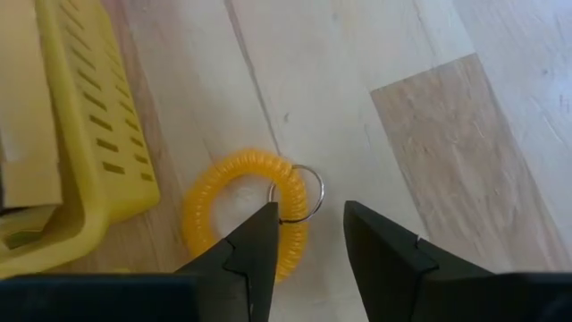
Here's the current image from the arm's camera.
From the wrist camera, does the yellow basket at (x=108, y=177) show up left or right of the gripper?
From what I can see, left.
